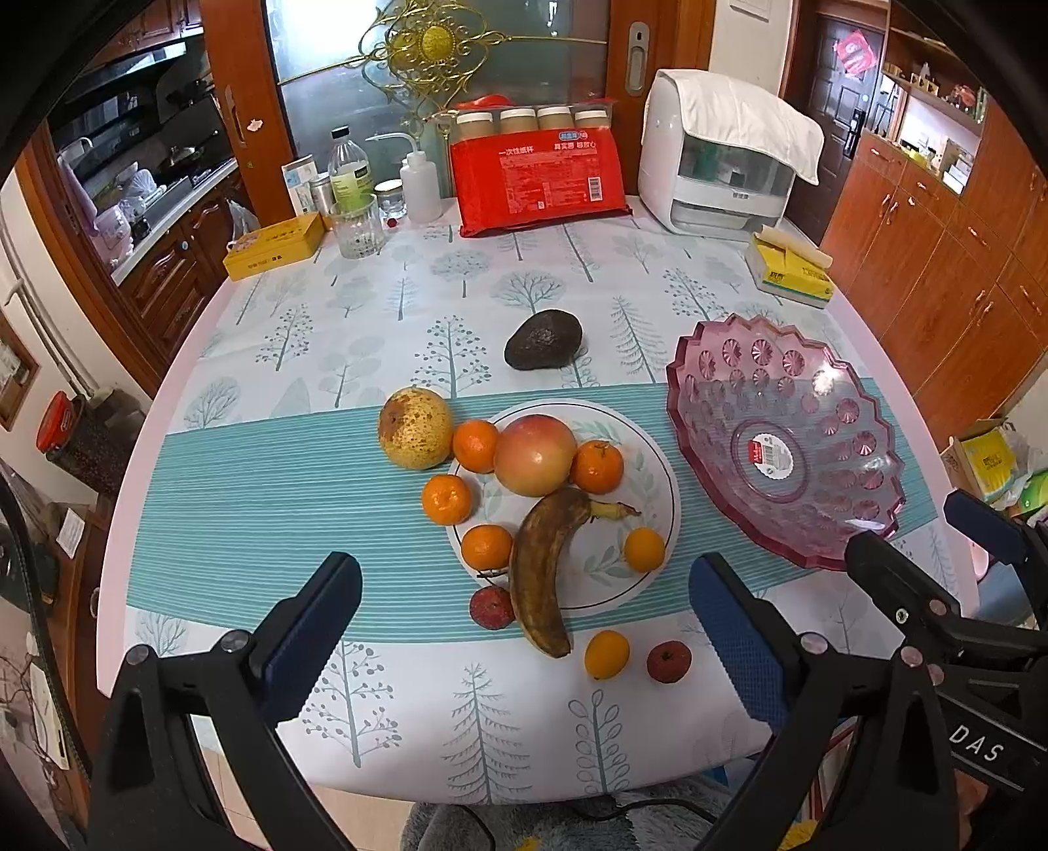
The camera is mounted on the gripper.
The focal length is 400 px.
Input: For my lab report, what is the width of the dark avocado? Roughly is fine.
Output: The breadth of the dark avocado is about 8cm.
Input: Find the distance between the yellow box at (293, 240) and the camera. Roughly is fine.
Output: The yellow box at (293, 240) appears at a camera distance of 54cm.
Input: Of the two, the red package at (540, 175) and the dark avocado, which one is farther back?
Output: Of the red package at (540, 175) and the dark avocado, the one sitting further away is the red package.
